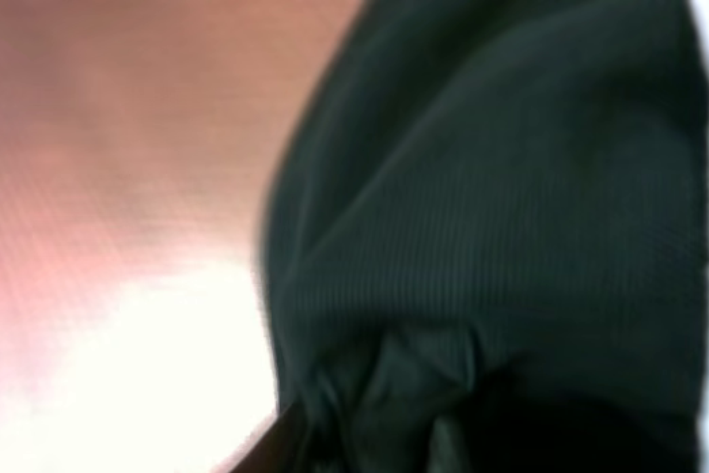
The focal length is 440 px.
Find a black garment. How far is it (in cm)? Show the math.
Location: (486, 237)
Edge pixels: (265, 244), (708, 244)
Size in pixels = 708 - 265 = 443 px
Physical size ≈ 10.9 cm
Distance from the camera = focal length · physical size / size in pixels = 440 · 10.9 / 443 = 10.8 cm
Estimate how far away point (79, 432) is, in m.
0.145
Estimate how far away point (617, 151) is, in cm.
10.9
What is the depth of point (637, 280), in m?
0.103
